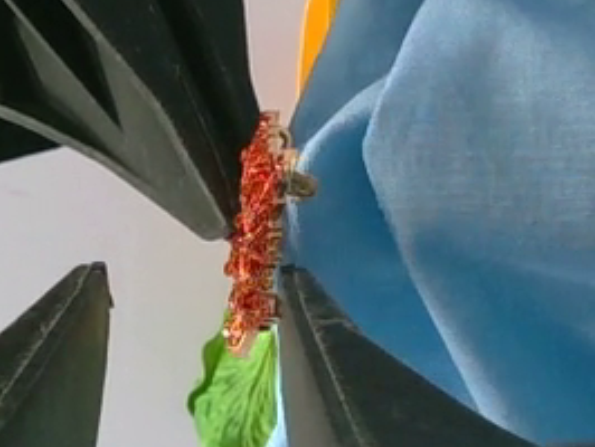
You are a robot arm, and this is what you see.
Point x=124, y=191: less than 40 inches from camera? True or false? True
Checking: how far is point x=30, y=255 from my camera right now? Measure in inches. 24.1 inches
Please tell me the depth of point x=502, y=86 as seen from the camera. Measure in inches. 5.4 inches
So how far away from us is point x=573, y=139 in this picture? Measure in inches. 5.2 inches
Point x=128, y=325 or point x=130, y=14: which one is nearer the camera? Point x=130, y=14
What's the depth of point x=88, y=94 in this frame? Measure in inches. 7.2 inches
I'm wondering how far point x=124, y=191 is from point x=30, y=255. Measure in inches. 3.2 inches
